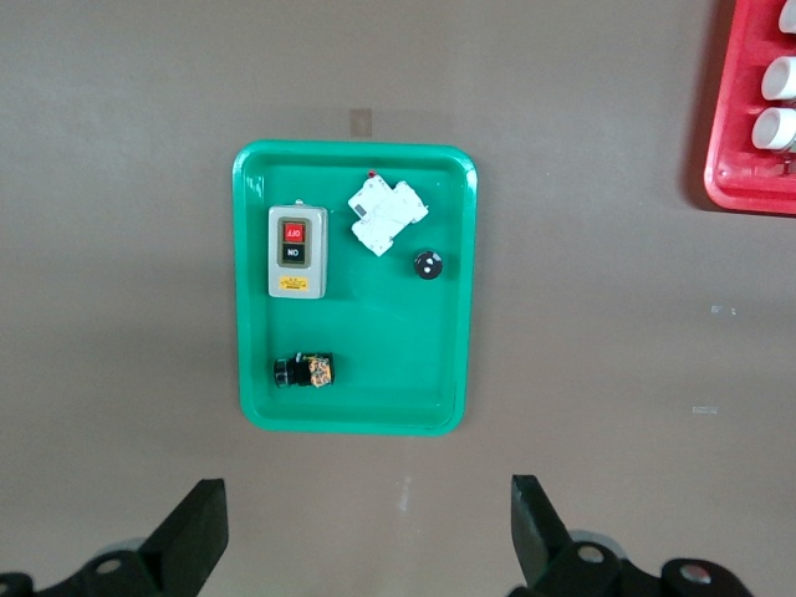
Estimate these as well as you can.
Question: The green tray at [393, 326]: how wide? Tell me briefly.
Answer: The width across the green tray at [393, 326] works out to 10.2 inches.

